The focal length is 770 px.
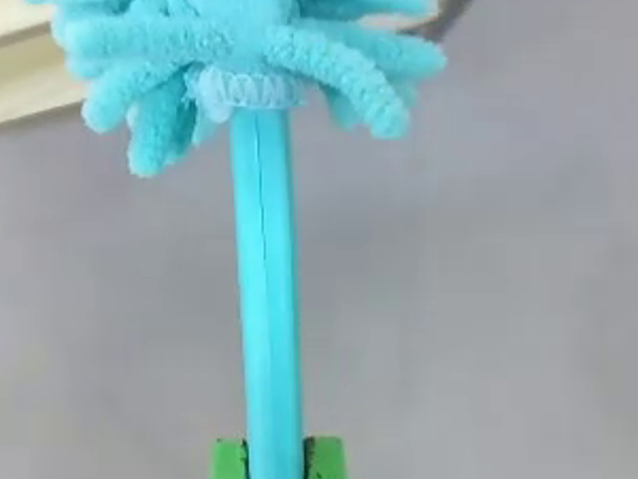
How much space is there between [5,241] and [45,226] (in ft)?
0.122

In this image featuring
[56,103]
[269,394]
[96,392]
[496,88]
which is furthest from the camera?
[96,392]

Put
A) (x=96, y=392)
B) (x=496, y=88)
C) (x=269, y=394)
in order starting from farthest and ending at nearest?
(x=96, y=392) → (x=496, y=88) → (x=269, y=394)

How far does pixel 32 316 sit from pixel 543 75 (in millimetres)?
426

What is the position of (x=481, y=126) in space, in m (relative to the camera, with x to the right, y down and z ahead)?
(0.117, -0.080, 0.537)

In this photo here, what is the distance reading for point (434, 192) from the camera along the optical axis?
54.5cm

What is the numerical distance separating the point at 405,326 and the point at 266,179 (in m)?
0.447

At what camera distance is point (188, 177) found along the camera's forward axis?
549mm

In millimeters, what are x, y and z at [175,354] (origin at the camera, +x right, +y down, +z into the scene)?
(-108, 87, 567)

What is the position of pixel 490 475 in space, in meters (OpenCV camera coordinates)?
(0.137, 0.183, 0.572)

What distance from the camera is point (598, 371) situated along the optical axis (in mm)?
559

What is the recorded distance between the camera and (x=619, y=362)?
0.557 m

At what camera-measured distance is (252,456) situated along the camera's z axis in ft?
0.408

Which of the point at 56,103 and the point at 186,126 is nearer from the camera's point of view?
the point at 186,126

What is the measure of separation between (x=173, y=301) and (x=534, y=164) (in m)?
0.284

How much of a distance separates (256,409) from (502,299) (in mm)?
454

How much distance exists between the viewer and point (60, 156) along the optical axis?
55.0cm

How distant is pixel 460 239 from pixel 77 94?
0.961 ft

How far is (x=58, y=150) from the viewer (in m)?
0.549

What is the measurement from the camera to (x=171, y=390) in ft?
1.874

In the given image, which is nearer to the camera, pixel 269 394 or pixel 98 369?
pixel 269 394

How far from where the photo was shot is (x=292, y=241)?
12.6 cm

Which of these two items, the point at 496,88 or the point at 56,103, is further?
the point at 496,88
